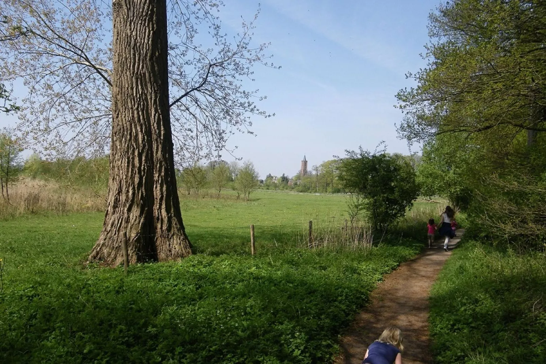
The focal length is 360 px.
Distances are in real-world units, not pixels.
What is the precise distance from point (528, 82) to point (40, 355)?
10.3m

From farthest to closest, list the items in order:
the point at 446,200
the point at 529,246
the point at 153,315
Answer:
the point at 446,200 > the point at 529,246 > the point at 153,315

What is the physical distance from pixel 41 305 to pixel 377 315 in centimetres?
572

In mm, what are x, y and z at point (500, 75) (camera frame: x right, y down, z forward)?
(5265, -2454, 8250)

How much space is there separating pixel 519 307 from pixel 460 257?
221 inches

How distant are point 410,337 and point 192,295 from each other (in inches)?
146

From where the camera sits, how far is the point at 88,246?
10945 mm

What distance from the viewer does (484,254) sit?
9727 millimetres

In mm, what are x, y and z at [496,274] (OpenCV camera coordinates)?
(4708, 1947, 7535)

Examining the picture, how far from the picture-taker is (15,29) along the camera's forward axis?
6.86 meters

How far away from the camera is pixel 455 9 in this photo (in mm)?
13125

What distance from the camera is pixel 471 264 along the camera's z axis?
29.8 feet

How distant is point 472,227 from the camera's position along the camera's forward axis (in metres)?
13.0

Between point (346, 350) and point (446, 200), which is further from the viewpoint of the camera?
point (446, 200)

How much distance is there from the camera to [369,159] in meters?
14.9

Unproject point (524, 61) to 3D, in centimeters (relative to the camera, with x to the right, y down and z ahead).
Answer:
(565, -271, 802)

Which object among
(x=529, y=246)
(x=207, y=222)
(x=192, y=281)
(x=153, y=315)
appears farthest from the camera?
(x=207, y=222)

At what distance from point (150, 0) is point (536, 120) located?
416 inches

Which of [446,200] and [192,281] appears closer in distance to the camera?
[192,281]

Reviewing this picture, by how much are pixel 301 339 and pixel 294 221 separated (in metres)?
19.5

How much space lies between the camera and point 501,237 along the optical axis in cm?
1029

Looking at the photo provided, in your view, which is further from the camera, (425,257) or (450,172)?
(450,172)

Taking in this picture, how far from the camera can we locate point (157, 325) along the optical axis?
16.1 ft
